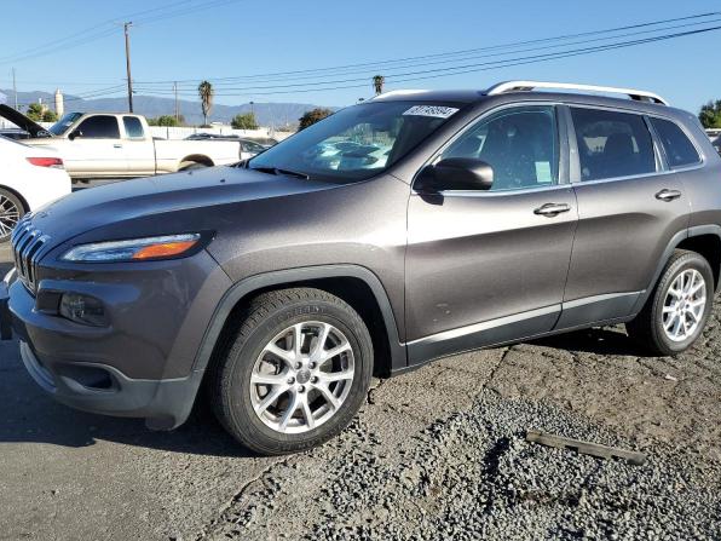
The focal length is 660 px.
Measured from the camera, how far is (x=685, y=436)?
3.40 metres

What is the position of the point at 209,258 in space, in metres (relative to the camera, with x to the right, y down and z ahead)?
(-0.63, -0.05, 2.79)

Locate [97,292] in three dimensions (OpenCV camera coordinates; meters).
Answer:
(-1.08, 0.09, 2.71)

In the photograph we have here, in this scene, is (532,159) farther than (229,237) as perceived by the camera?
Yes

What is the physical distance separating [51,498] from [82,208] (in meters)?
1.31

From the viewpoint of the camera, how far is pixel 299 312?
2989mm

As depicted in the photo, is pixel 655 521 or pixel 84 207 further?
pixel 84 207

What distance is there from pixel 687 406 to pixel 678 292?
1.02 metres

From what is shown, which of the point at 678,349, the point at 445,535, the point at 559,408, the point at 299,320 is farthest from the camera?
the point at 678,349

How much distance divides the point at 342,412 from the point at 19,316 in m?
1.55

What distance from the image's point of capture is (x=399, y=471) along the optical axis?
298 centimetres

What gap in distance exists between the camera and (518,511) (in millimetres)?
2686

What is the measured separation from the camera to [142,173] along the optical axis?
48.7 feet

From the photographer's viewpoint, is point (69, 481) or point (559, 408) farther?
point (559, 408)

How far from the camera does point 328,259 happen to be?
9.89 feet

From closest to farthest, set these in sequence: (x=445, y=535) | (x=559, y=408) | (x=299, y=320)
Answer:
(x=445, y=535) < (x=299, y=320) < (x=559, y=408)

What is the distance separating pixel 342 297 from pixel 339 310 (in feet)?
0.60

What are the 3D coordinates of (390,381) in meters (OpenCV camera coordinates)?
(0.18, 0.68, 4.06)

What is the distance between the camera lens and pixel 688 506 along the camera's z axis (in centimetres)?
274

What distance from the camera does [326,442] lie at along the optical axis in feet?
10.7

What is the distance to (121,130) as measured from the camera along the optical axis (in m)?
14.7

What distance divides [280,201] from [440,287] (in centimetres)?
92

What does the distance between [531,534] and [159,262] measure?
1.83m
